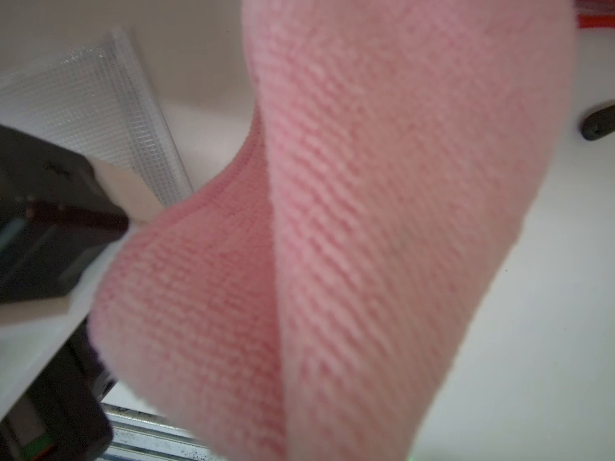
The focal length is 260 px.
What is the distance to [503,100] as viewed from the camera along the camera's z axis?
5.2 centimetres

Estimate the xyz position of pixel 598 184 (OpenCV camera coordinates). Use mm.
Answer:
(186, -27, 161)

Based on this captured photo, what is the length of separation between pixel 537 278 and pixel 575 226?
0.131 feet

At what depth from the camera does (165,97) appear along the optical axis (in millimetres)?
154

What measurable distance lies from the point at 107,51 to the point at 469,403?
1.167 ft

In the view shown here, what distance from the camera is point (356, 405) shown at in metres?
0.048

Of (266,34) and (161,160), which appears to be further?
(161,160)

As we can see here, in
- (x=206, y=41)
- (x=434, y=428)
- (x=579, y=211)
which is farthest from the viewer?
(x=434, y=428)

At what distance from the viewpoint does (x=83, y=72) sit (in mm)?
152

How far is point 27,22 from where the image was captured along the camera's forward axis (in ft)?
0.476

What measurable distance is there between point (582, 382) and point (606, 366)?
2.1 centimetres

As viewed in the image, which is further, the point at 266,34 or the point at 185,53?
the point at 185,53

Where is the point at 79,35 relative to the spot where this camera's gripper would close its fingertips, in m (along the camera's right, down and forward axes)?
(-0.130, -0.152, 0.050)

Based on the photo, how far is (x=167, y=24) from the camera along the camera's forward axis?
142mm

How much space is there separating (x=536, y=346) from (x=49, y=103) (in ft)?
1.231

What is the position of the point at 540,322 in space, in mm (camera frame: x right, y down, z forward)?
(178, 65, 194)

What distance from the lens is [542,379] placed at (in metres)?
0.212

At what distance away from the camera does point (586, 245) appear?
17.3 cm

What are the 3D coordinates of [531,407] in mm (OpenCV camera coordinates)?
(195, 144, 222)

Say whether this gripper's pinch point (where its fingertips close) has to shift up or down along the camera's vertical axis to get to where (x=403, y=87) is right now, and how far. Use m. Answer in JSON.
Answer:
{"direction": "up", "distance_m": 0.076}

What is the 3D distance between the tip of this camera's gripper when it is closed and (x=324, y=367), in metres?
0.052

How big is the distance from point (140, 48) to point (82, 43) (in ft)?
0.109

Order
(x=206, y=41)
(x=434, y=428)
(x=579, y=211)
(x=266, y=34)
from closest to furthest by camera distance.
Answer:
(x=266, y=34) < (x=206, y=41) < (x=579, y=211) < (x=434, y=428)

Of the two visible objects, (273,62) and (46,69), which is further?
(46,69)

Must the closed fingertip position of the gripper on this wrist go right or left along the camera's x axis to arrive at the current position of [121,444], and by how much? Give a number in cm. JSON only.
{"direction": "left", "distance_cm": 19.2}

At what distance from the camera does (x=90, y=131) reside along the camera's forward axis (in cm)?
16.3

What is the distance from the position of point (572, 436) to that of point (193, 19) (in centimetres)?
42.4
